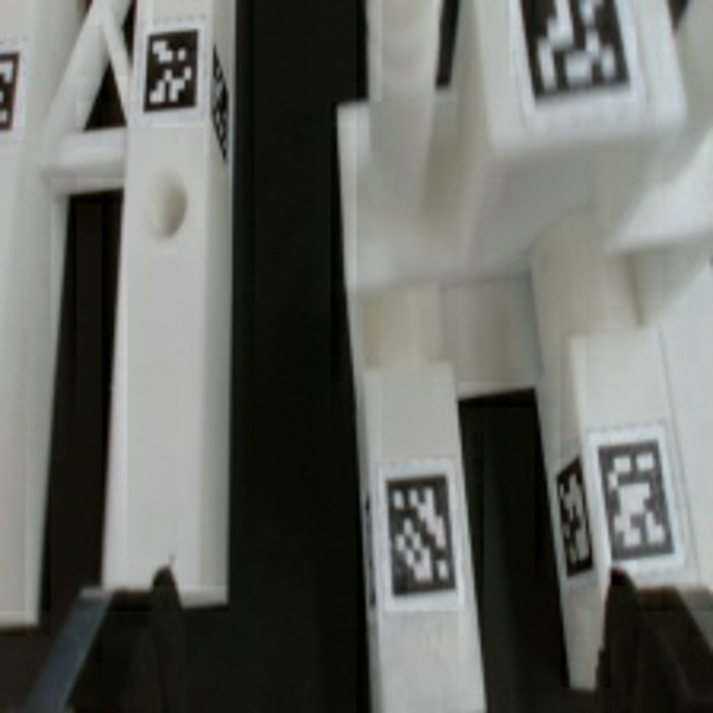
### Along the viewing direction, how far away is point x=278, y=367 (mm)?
From where the picture was taken, point x=278, y=367 is about 196 mm away.

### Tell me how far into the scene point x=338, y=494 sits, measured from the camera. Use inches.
The range from the camera to point x=338, y=494 is 7 in.

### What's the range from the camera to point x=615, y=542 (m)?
From the lens, point x=615, y=542 is about 0.15 m away.

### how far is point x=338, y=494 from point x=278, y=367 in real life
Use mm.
The Euclidean distance from point x=278, y=367 to point x=338, y=494 measures 37 mm.

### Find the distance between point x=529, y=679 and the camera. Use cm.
The z-distance from the camera to point x=529, y=679 is 17 cm.

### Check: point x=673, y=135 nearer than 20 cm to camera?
Yes.

